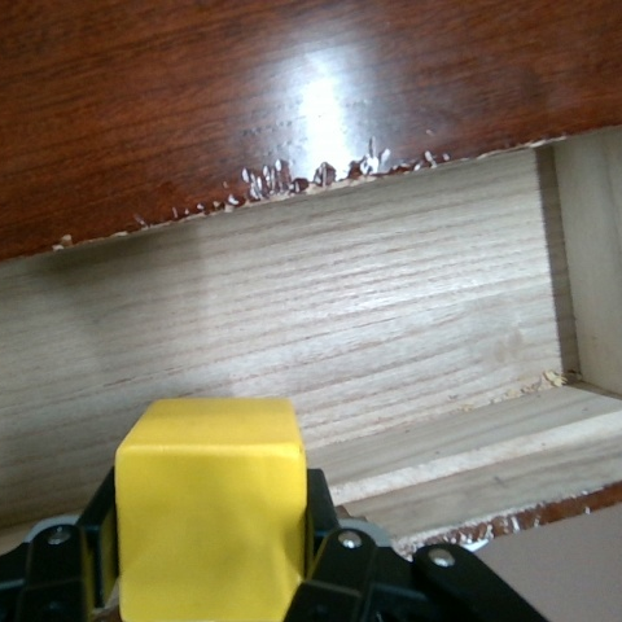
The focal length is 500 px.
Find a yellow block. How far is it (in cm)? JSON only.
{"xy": [211, 480], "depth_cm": 13.1}
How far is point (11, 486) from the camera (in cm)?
23.4
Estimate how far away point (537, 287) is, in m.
0.247
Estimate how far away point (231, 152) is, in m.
0.142
